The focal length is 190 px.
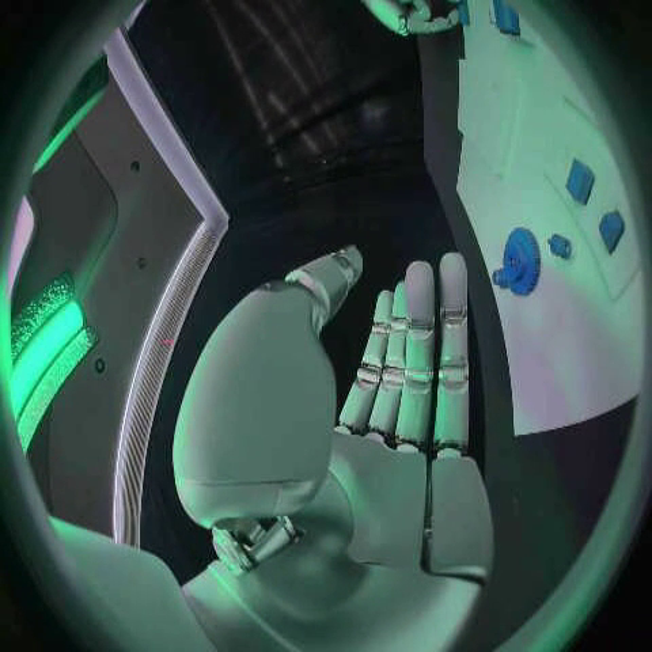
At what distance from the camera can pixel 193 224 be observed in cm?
139.4

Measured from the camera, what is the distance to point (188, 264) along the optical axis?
137.6 centimetres

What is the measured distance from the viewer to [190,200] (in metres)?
1.323

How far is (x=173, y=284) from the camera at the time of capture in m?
1.276

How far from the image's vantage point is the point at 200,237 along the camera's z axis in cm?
145.5
